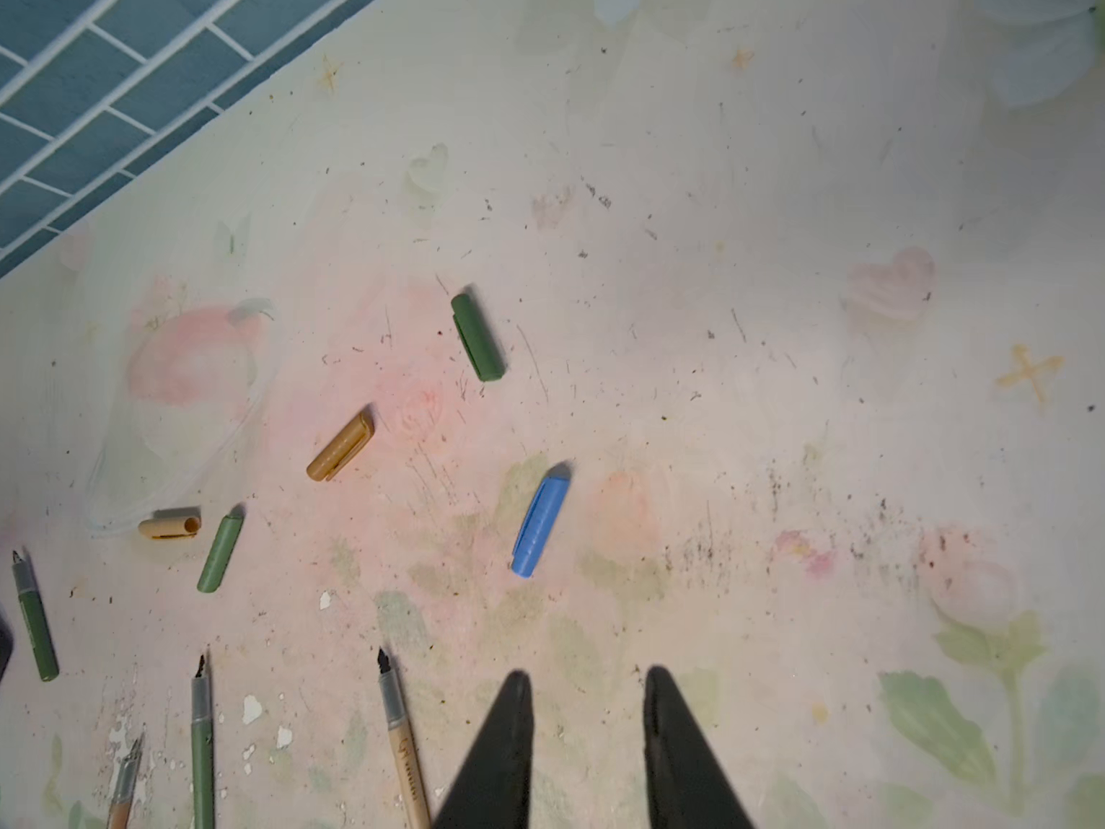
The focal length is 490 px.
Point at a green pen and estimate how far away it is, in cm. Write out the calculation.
Pixel: (33, 610)
Opposite edges: (18, 554), (51, 679)
Size in the image = sqrt((51 - 18)^2 + (679 - 554)^2) = 129 px
True size: about 12.0 cm
Depth = focal length * true size / size in the image = 490 * 12.0 / 129 = 45.6 cm
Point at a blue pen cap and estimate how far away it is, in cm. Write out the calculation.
Pixel: (543, 511)
Opposite edges: (517, 574), (557, 476)
Size in the image = sqrt((557 - 517)^2 + (574 - 476)^2) = 106 px
True size: about 5.8 cm
Depth = focal length * true size / size in the image = 490 * 5.8 / 106 = 26.8 cm
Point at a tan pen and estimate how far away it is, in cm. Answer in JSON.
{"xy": [399, 728], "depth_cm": 30.0}
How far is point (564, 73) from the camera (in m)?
0.31
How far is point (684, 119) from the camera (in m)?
0.28
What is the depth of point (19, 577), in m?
0.45
